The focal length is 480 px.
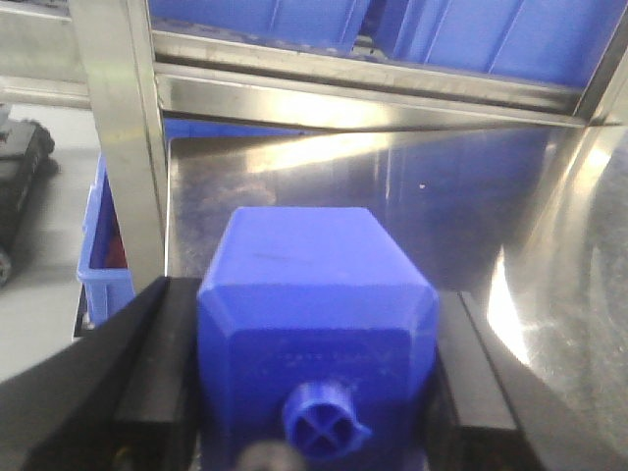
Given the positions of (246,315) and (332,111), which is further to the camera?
(332,111)

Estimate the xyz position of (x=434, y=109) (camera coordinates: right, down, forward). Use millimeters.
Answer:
(159, -129, 602)

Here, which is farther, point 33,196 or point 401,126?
point 33,196

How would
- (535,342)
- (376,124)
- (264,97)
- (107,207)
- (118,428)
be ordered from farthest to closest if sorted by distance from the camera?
(107,207)
(376,124)
(264,97)
(535,342)
(118,428)

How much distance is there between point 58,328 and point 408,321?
1.292 m

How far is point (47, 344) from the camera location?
1.151 m

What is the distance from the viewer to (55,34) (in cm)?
47.6

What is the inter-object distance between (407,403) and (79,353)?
5.6 centimetres

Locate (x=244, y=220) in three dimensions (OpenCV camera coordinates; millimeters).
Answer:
(-16, 2, 132)

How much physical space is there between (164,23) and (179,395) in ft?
1.779

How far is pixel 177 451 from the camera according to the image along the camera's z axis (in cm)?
7.3

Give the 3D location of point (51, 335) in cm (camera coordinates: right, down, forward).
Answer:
(-60.5, 28.9, 117.3)

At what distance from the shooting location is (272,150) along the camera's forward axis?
532 millimetres

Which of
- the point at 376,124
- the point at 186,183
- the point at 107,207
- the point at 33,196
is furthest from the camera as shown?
the point at 33,196

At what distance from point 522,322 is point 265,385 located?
34.5cm

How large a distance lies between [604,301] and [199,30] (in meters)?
0.478

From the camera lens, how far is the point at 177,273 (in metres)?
0.379

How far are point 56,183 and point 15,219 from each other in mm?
229

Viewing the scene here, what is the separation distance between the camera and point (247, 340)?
0.078 metres

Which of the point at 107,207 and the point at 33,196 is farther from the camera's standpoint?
the point at 33,196

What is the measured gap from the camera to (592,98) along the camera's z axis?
651 mm

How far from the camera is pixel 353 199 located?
0.478m

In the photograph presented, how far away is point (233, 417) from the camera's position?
0.279 ft
